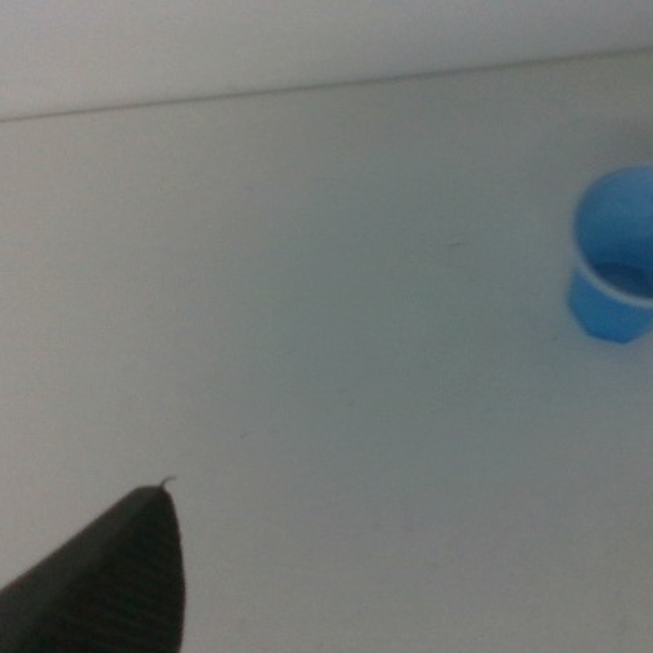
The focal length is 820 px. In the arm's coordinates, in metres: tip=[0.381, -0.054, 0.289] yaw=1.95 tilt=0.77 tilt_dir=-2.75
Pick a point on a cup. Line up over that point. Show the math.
Cup: at (650, 253)
Where the gripper would land: (438, 621)
Offset right in the picture ≈ 0.116 m
Offset up in the picture ≈ 0.171 m
Picture right, in the arm's axes = (cos(yaw), sin(yaw)) = (cos(1.95), sin(1.95)) = (-0.370, 0.929)
Picture up, in the arm's axes = (-sin(yaw), cos(yaw)) = (-0.929, -0.370)
Move = offset right × picture right + offset up × picture up = 0.116 × (-0.370, 0.929) + 0.171 × (-0.929, -0.370) = (-0.202, 0.044) m
Goal = tip + move = (0.381, -0.054) + (-0.202, 0.044) = (0.179, -0.010) m
Distance to move = √((-0.202)² + 0.044²) = 0.207 m
Lined up before the move (within 0.02 m)? 0.207 ≥ 0.02, so no
